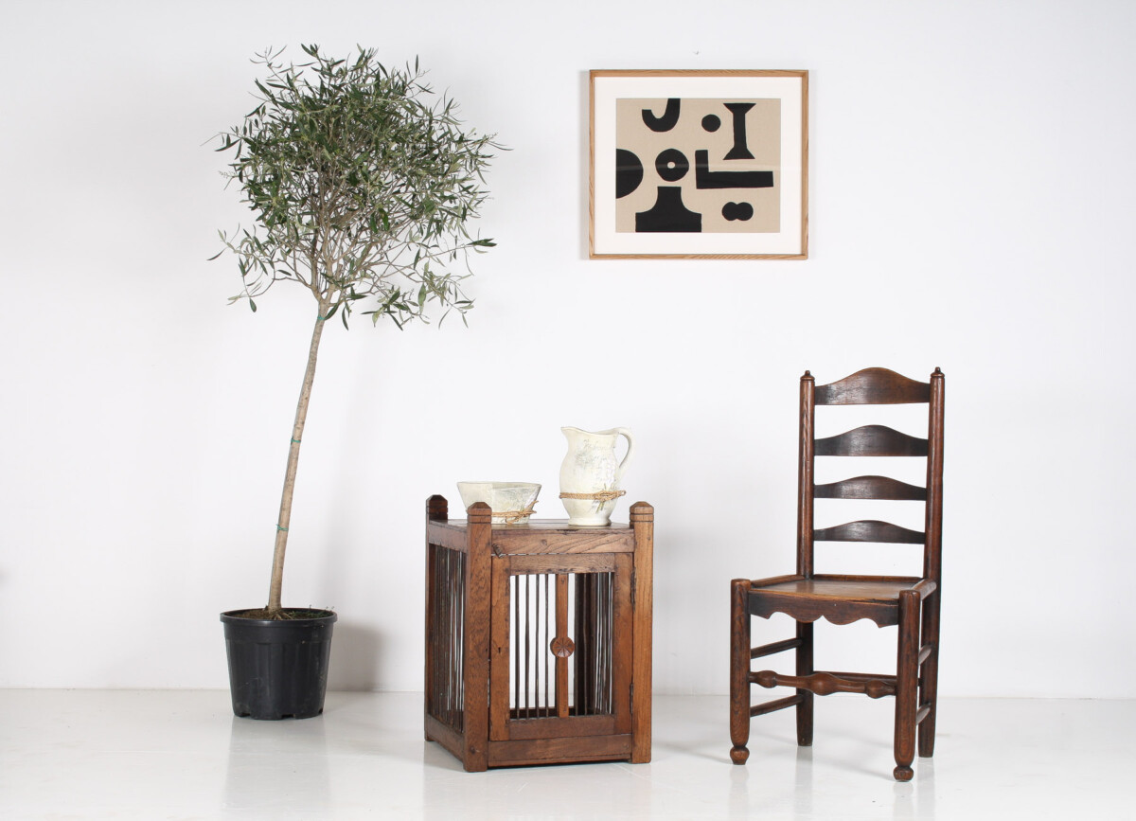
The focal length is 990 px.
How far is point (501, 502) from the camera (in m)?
2.539
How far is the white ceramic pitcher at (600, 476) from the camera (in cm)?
250.2
